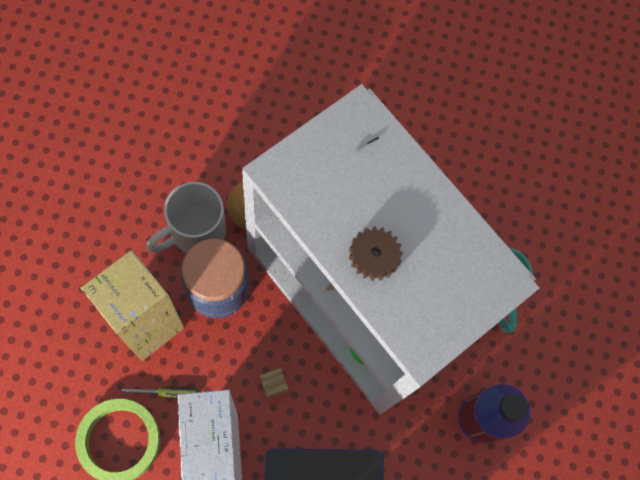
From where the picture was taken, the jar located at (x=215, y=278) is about 100.9 centimetres away.
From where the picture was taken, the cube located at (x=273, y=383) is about 105.4 centimetres away.
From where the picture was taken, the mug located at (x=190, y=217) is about 113.4 centimetres away.
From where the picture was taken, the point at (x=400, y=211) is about 85.0 centimetres away.
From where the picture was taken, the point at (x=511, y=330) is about 106.4 centimetres away.
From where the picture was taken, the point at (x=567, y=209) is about 117.6 centimetres away.
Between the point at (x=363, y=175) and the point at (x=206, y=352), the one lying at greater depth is the point at (x=206, y=352).
